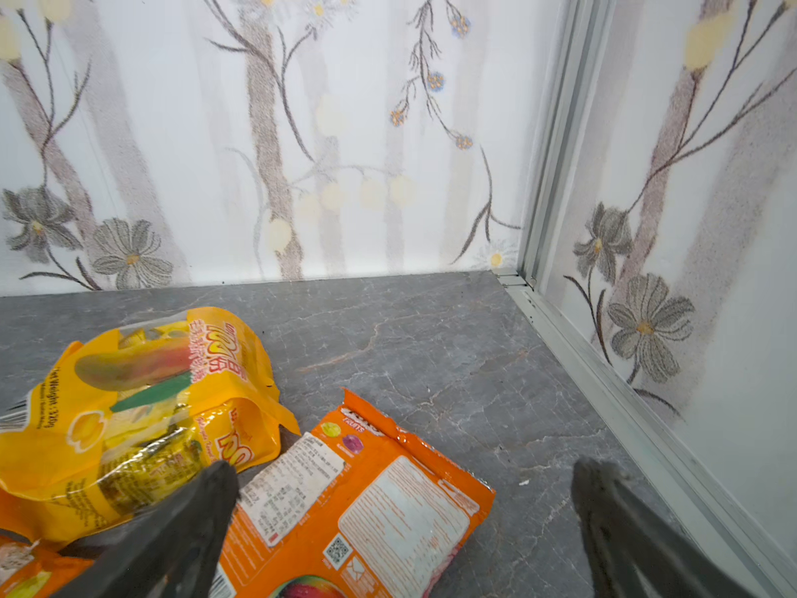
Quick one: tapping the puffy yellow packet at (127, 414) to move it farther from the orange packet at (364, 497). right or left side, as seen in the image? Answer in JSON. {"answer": "right"}
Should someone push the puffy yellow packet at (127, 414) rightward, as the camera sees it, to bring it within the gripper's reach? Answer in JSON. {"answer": "yes"}
